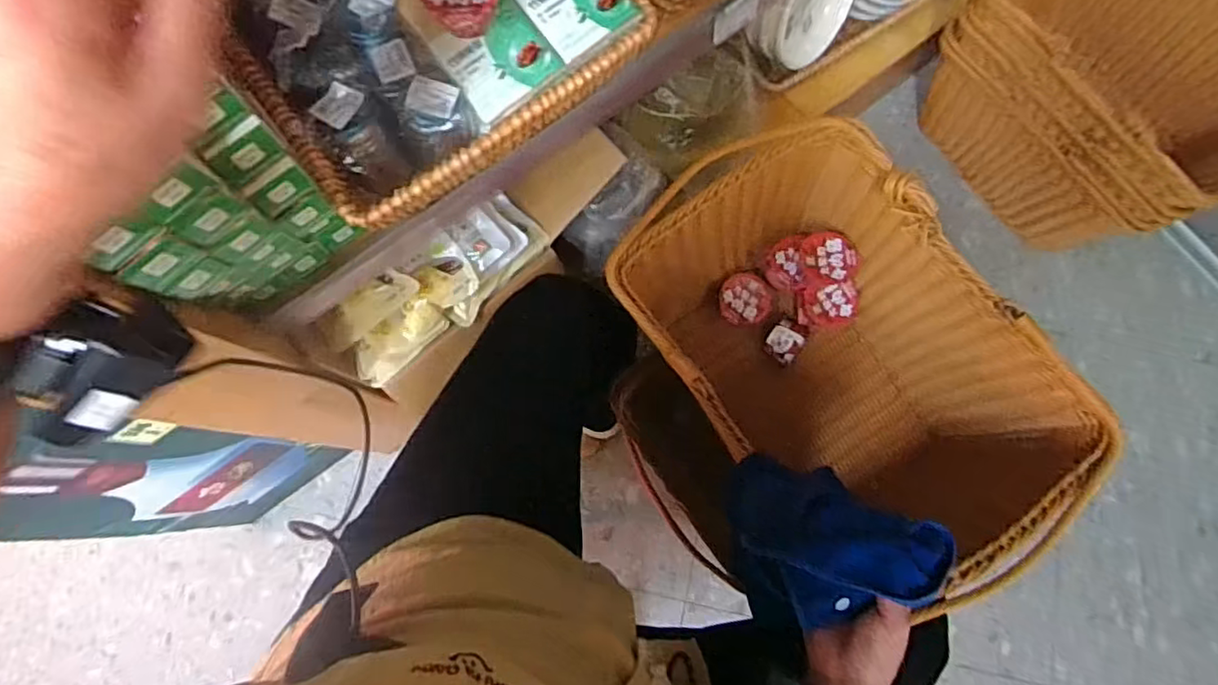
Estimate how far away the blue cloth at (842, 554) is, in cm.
54.2
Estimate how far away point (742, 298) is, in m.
0.853
